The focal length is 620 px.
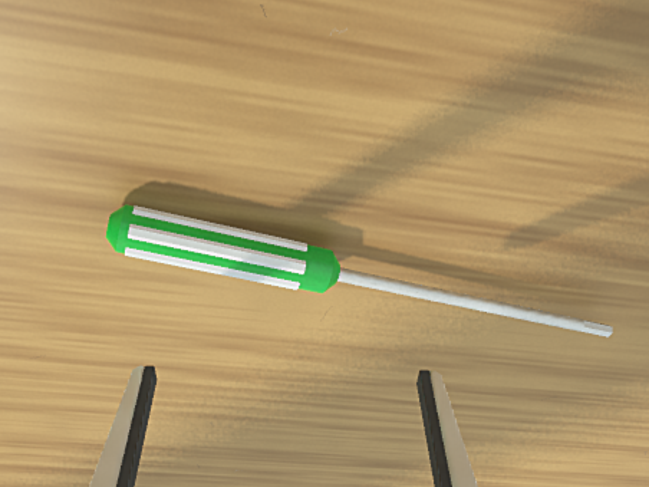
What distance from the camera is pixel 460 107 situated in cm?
14.1

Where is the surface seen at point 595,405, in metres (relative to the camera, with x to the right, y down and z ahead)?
(0.094, 0.057, 0.219)

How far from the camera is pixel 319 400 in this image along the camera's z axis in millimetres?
205

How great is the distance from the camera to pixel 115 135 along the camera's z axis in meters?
0.139

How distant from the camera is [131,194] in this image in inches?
5.85

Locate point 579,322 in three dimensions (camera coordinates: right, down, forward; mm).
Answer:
(72, 23, 179)

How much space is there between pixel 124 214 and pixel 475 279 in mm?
95

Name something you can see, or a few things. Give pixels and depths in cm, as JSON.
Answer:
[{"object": "screwdriver", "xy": [283, 262], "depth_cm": 15.1}]

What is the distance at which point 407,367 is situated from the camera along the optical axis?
7.78 inches

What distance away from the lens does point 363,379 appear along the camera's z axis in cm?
20.0

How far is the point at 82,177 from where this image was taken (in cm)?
14.5

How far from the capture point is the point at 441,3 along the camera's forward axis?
127 mm
